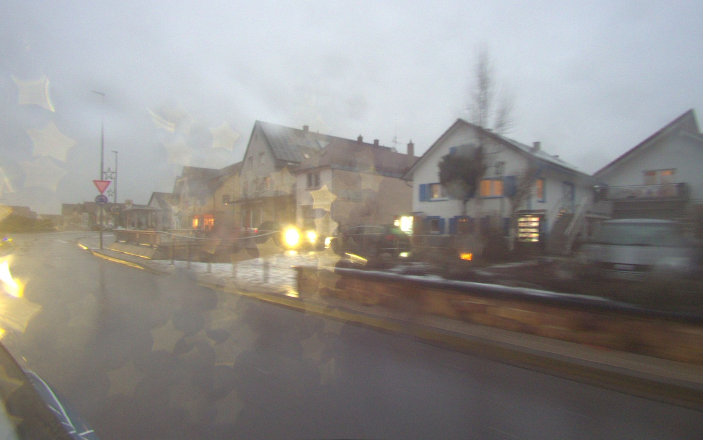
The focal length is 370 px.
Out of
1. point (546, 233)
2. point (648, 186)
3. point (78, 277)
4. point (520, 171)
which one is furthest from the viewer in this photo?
point (648, 186)

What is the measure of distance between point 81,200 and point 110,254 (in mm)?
4482

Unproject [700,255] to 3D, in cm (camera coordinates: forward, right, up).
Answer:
(397, 386, -39)

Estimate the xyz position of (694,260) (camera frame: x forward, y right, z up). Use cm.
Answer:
(405, 386, -45)

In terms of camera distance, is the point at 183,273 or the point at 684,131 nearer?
the point at 183,273

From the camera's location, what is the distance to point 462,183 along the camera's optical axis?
20.4m

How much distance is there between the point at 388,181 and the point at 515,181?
15.6 m

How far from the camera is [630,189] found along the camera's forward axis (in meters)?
27.9

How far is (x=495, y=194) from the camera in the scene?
21544 mm

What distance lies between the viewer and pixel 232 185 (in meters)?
57.8

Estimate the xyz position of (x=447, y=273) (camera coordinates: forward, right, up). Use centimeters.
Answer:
(571, 159, -84)

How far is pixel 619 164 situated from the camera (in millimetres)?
27887

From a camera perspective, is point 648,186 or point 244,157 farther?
point 244,157

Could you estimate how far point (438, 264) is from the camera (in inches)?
294

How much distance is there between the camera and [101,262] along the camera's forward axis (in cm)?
1475

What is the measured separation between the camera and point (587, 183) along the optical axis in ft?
90.0

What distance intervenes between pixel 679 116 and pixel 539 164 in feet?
48.0

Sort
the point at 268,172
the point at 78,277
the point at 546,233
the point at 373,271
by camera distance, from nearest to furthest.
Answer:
1. the point at 546,233
2. the point at 373,271
3. the point at 78,277
4. the point at 268,172

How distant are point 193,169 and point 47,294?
68.1 metres

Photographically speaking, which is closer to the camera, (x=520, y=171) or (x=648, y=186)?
(x=520, y=171)

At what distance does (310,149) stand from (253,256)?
998 inches

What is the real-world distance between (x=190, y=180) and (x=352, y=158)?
4595 centimetres

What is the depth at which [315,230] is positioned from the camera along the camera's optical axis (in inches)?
1280
